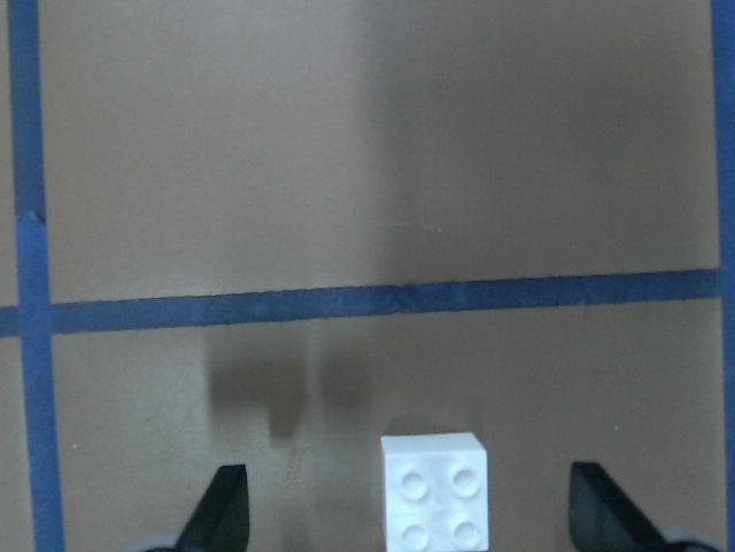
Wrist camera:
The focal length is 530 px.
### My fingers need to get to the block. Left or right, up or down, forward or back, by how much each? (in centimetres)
0.8 cm right, then 0.5 cm down, then 0.6 cm forward

